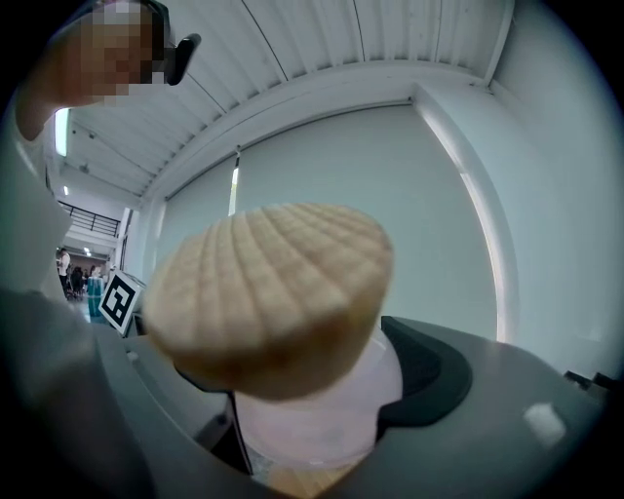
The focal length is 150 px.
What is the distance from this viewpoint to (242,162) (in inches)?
47.66

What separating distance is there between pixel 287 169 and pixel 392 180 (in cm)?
73.6

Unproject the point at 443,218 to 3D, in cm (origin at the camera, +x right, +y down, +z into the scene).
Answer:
(69.3, -14.8, 64.1)

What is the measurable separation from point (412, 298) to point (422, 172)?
2.412 feet

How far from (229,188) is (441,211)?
1623 mm

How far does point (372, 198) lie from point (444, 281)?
590 mm

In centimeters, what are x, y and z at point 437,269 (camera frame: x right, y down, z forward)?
(62.1, 11.9, 61.6)

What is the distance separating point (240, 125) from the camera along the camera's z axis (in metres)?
1.05

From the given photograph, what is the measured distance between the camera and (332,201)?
2.829ft

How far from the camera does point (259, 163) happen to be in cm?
112.7

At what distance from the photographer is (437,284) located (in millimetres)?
604

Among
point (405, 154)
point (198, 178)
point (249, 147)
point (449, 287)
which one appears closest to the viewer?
point (449, 287)

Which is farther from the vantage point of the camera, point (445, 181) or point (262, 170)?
point (262, 170)

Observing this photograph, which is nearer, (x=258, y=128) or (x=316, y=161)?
(x=316, y=161)

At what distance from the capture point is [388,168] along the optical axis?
790 mm

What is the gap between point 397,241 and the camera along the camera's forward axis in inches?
28.22

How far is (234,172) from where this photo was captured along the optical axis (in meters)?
1.22
